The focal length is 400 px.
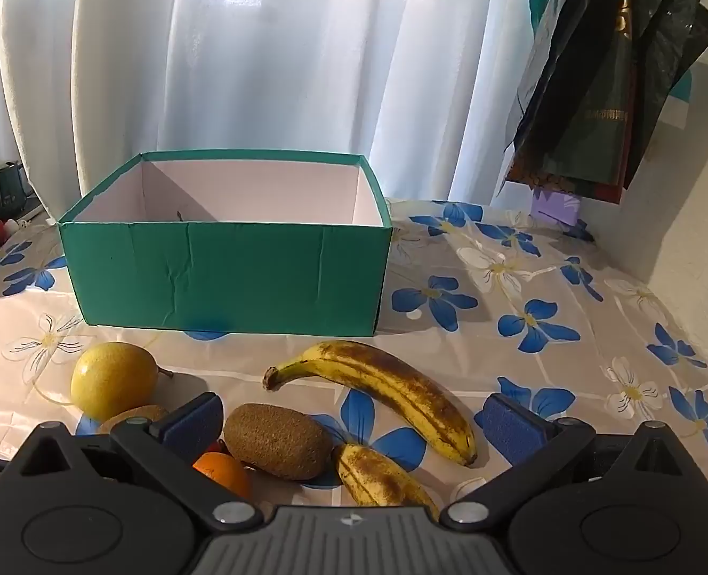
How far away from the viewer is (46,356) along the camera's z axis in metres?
0.281

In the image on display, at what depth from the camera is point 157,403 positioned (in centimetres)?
26.8

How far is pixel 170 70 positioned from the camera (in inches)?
18.22

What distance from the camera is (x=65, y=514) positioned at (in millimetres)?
44

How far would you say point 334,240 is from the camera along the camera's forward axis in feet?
0.991

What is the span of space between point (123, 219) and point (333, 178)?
261mm

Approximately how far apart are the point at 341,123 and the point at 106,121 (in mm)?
373

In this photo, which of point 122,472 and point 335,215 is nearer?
point 122,472

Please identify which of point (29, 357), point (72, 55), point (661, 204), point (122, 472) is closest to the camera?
point (122, 472)

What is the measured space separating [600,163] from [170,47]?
574mm

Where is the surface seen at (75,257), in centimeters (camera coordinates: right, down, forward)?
(-24.1, -2.8, 28.2)

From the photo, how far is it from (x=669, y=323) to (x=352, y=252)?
482mm

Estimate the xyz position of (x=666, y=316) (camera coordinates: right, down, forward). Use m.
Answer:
(0.462, 0.037, 0.453)

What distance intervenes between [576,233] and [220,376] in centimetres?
64.1

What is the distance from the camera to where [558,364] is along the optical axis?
1.159 ft

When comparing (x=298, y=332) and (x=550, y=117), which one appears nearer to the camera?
(x=298, y=332)

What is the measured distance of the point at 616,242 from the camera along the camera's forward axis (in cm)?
58.2

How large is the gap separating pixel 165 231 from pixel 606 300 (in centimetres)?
53.2

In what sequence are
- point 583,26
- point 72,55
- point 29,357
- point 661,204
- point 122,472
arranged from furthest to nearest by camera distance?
point 661,204, point 72,55, point 583,26, point 29,357, point 122,472

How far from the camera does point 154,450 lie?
7.0cm

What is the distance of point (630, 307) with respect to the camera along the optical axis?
0.463 meters

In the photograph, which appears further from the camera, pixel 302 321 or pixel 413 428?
pixel 302 321

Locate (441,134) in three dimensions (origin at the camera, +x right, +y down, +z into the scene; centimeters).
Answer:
(14.3, -25.4, 61.1)
